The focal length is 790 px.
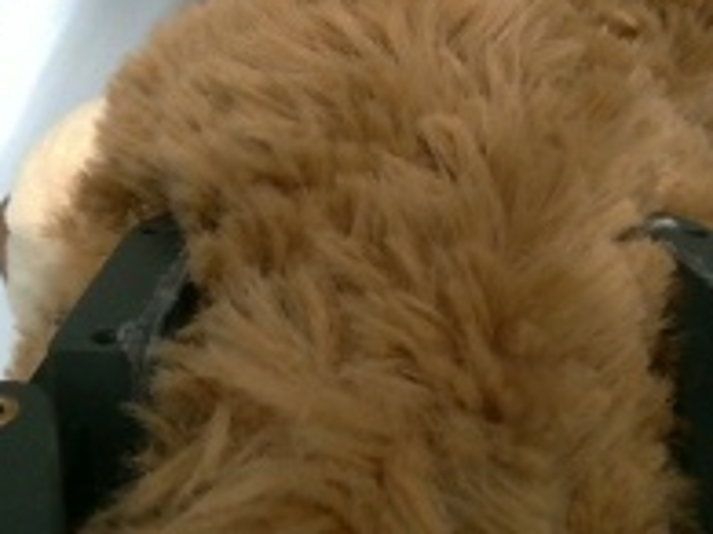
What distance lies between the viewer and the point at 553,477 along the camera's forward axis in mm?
74

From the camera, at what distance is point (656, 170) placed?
0.304ft

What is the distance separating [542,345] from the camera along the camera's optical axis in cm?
7.6

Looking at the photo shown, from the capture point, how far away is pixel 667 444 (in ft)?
0.267

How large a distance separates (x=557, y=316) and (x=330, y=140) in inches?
1.15

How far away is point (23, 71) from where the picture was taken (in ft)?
0.783

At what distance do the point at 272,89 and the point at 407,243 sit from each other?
0.080 ft

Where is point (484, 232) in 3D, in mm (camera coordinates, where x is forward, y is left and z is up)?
(79, -13, 4)

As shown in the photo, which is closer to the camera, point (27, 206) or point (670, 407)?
point (670, 407)

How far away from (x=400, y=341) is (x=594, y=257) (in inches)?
0.87

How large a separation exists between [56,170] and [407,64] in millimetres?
55

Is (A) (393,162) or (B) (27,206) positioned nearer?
(A) (393,162)

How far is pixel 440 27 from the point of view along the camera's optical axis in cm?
8.8

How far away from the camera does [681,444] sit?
8.2cm

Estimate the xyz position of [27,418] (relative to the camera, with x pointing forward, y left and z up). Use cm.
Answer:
(6.7, 2.8, -1.3)

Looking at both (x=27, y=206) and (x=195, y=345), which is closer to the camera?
(x=195, y=345)

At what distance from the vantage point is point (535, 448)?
0.243ft

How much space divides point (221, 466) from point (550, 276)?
3.6 centimetres

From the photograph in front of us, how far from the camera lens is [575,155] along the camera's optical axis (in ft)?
0.276

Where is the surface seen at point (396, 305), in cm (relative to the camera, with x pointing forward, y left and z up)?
(7.5, -0.4, -0.3)
